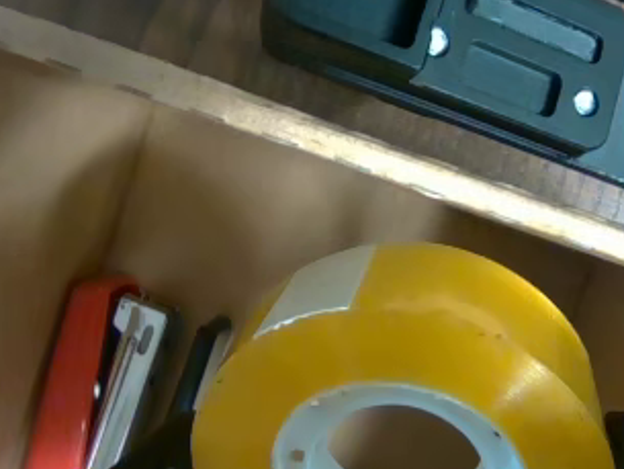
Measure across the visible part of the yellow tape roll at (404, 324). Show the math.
True size ~ 4.8 cm
Opposite edges: (199, 414), (598, 410)
Size in pixels = sqrt((598 - 199)**2 + (414 - 410)**2) = 399 px
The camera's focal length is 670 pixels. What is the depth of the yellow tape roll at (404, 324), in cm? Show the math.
Depth = focal length * true size / size in pixels = 670 * 4.8 / 399 = 8.1 cm
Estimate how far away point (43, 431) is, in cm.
16.8
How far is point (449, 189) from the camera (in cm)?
8.8
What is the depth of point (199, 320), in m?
0.185
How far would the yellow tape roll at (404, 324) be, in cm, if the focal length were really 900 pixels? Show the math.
Depth = focal length * true size / size in pixels = 900 * 4.8 / 399 = 10.8 cm
